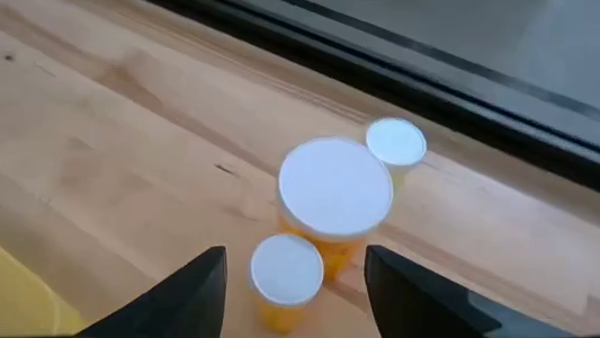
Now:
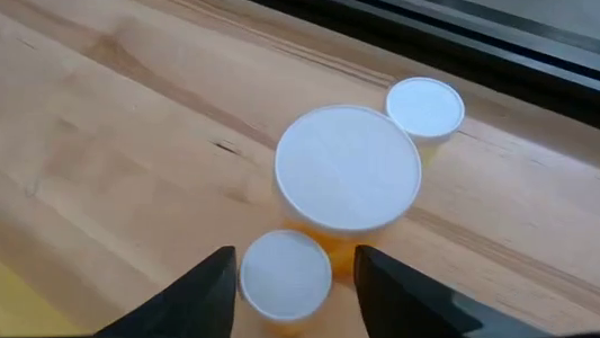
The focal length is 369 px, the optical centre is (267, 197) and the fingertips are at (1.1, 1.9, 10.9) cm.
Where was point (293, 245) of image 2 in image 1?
[293, 246]
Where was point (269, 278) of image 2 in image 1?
[273, 275]
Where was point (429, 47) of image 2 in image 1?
[399, 92]
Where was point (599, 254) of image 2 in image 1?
[534, 267]
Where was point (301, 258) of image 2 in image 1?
[299, 258]
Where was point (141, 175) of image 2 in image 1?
[149, 190]
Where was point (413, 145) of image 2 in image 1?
[387, 172]
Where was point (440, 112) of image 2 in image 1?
[407, 145]
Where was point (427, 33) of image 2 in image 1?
[396, 81]
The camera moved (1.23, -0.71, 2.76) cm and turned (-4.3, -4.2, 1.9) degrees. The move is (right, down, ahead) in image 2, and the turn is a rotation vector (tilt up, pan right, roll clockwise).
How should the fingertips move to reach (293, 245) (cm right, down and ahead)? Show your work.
Match in image 1: (293, 246)
Lens distortion: small
With the camera's turn undone = (293, 246) rotated by (4.3, 4.2, -1.9) degrees = (321, 217)
Parallax in x = 321 - 293 = 28 px
Pixels from centre = 321 - 267 = 54 px
Depth = (focal length * move right - pixels from centre * move ahead) / parallax = (369 * 1.23 - 54 * 2.76) / 28 = (453.87 - 149.04) / 28 = 304.83 / 28 = 10.9 cm
Right of the camera = (x - centre x) * depth / focal length = (293 - 267) * 10.9 / 369 = 0.8 cm
Down from the camera = (y - centre y) * depth / focal length = (245 - 197) * 10.9 / 369 = 1.4 cm
From the fingertips = (right, down, depth) - fingertips = (0.8, 1.4, 10.9) - (1.1, 1.9, 10.9) = (-0.3, -0.5, 0.0) cm
Would the fingertips close on that exact spot? yes
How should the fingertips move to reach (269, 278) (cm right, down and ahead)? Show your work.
Match in image 1: (273, 275)
Lens distortion: small
With the camera's turn undone = (273, 275) rotated by (4.3, 4.2, -1.9) degrees = (302, 246)
Parallax in x = 302 - 269 = 33 px
Pixels from centre = 302 - 267 = 35 px
Depth = (focal length * move right - pixels from centre * move ahead) / parallax = (369 * 1.23 - 35 * 2.76) / 33 = (453.87 - 96.6) / 33 = 357.27 / 33 = 10.8 cm
Right of the camera = (x - centre x) * depth / focal length = (269 - 267) * 10.8 / 369 = 0.1 cm
Down from the camera = (y - centre y) * depth / focal length = (278 - 197) * 10.8 / 369 = 2.4 cm
From the fingertips = (right, down, depth) - fingertips = (0.1, 2.4, 10.8) - (1.1, 1.9, 10.9) = (-1.0, 0.5, -0.1) cm
Would the fingertips close on that exact spot? yes
